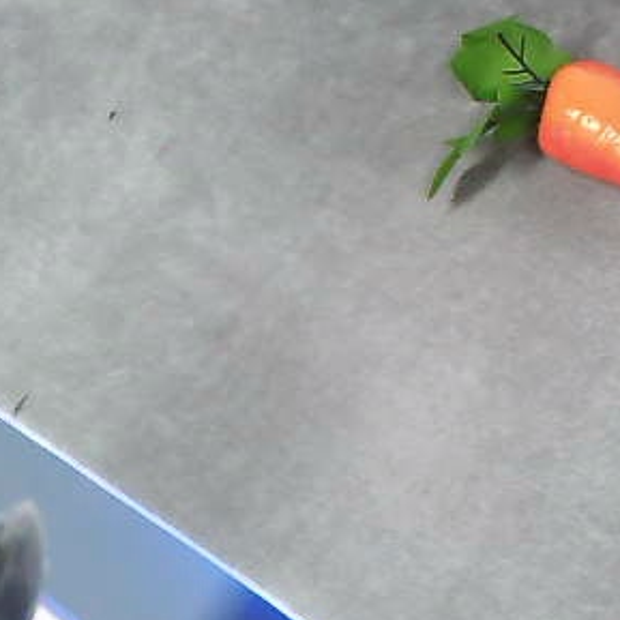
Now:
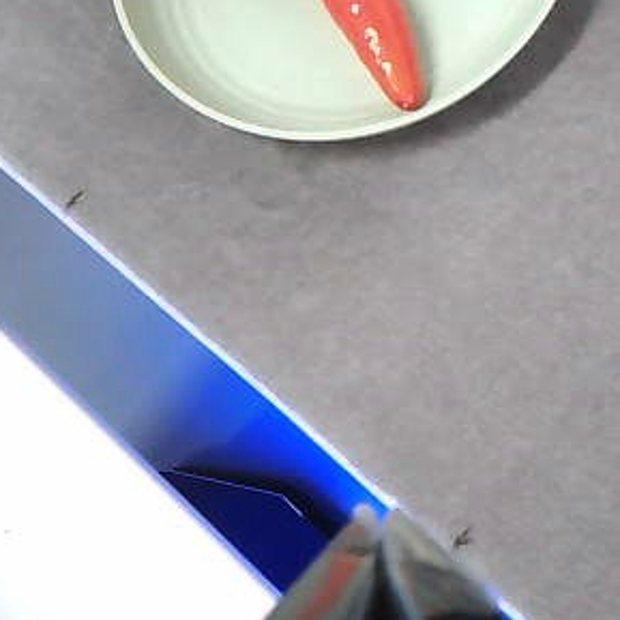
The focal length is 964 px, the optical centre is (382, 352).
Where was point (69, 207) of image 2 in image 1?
[17, 412]
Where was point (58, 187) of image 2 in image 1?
[6, 395]
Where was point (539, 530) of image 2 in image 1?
out of view
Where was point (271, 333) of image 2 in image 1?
[208, 495]
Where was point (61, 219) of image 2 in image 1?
[15, 428]
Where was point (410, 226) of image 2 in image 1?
[325, 368]
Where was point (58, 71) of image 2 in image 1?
[4, 293]
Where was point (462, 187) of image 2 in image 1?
[367, 323]
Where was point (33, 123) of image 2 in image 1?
out of view
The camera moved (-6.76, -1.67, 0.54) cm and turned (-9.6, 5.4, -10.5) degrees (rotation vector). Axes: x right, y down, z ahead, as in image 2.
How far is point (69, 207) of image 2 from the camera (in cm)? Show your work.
Same point in image 1: (17, 412)
Lens distortion: small
With the camera's turn undone = (17, 412) rotated by (9.6, -5.4, 10.5) degrees = (-85, 170)
Parallax in x = -85 - 69 = -154 px
Pixels from centre = -85 - 382 = -467 px
Depth = (focal length * move right - pixels from centre * move ahead) / parallax = (964 * (-6.76) - (-467) * 0.54) / (-154) = (-6516.64 - (-252.18)) / (-154) = -6264.46 / (-154) = 40.7 cm
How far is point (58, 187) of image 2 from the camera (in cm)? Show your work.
Same point in image 1: (6, 395)
Lens distortion: small
With the camera's turn undone = (6, 395) rotated by (9.6, -5.4, 10.5) degrees = (-95, 150)
Parallax in x = -95 - 58 = -153 px
Pixels from centre = -95 - 382 = -477 px
Depth = (focal length * move right - pixels from centre * move ahead) / parallax = (964 * (-6.76) - (-477) * 0.54) / (-153) = (-6516.64 - (-257.58)) / (-153) = -6259.06 / (-153) = 40.9 cm
